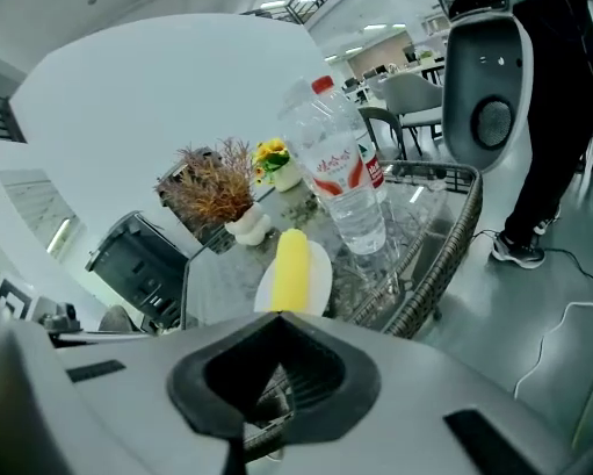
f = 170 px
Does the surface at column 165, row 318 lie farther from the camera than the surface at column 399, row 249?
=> yes
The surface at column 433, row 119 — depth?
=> 34.0 inches
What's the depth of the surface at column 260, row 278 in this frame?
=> 13.8 inches
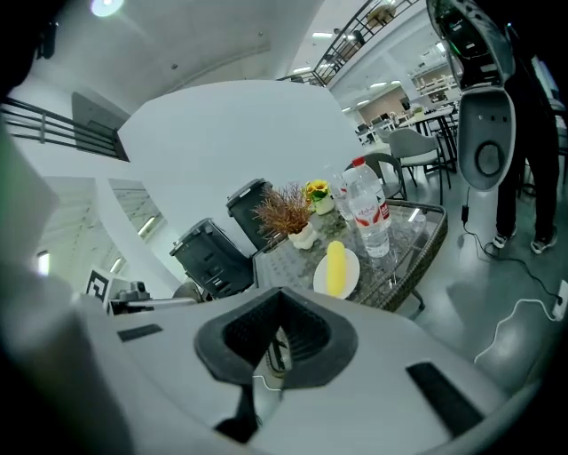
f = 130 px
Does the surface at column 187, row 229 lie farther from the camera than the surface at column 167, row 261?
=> no
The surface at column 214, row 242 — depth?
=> 55.9 inches
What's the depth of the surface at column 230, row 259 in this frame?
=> 58.1 inches
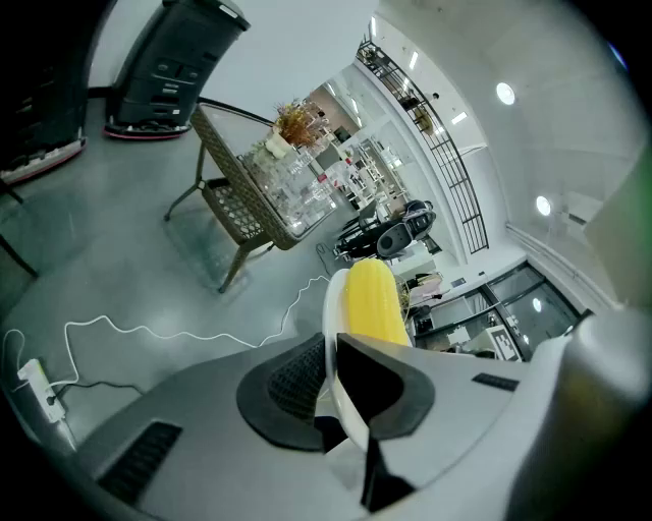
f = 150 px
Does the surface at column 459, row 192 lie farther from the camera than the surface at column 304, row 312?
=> yes
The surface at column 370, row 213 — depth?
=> 92.4 inches
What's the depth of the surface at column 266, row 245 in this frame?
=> 47.0 inches
